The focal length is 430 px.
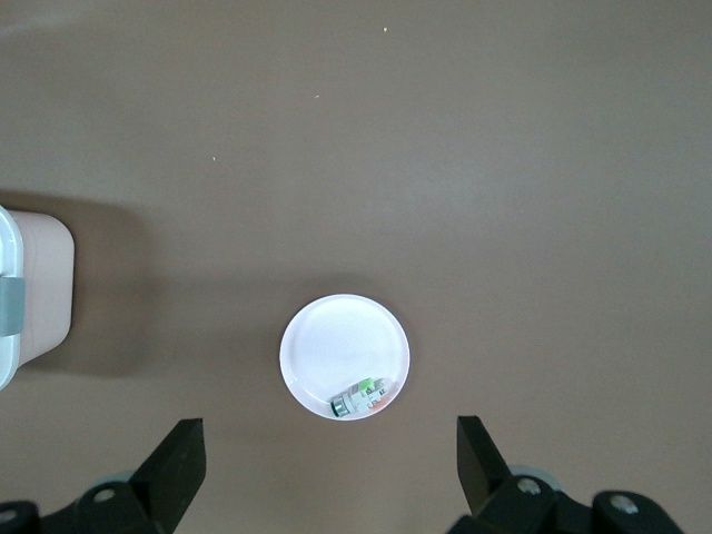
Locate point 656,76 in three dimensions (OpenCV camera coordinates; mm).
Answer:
(408, -263, 582)

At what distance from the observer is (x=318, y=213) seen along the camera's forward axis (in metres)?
0.606

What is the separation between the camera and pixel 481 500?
0.395 ft

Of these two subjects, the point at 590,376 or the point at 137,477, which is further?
the point at 590,376

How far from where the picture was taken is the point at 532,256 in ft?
1.996

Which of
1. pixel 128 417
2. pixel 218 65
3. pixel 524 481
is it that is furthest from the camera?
pixel 128 417

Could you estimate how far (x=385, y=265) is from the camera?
61.3cm

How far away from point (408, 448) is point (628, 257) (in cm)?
42.0

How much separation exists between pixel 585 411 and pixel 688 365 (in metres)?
0.161

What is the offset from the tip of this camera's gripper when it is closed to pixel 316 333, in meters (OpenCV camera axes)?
(-0.050, 0.033, 0.458)

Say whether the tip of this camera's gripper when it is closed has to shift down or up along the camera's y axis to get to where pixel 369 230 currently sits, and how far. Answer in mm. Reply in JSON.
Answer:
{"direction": "up", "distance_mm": 113}

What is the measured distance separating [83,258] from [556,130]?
0.693m

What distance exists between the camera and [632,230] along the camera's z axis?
23.73 inches

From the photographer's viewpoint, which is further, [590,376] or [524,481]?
[590,376]

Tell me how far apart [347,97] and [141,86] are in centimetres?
28.6

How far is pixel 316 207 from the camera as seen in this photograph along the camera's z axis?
60.6cm

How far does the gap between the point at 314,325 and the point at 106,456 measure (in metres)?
0.376

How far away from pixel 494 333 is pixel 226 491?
466 millimetres

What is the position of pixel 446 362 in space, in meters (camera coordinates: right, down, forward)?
(0.128, 0.135, 0.625)

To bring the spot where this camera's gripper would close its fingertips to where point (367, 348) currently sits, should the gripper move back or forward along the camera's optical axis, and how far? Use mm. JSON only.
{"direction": "forward", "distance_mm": 459}

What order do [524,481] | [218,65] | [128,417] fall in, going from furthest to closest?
1. [128,417]
2. [218,65]
3. [524,481]

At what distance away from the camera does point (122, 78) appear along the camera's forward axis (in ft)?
1.939

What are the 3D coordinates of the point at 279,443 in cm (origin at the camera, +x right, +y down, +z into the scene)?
(-11.7, 26.0, 63.9)

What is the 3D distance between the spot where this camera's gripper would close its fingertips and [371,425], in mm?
503

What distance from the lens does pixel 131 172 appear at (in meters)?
0.603

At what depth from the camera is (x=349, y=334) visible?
0.622m
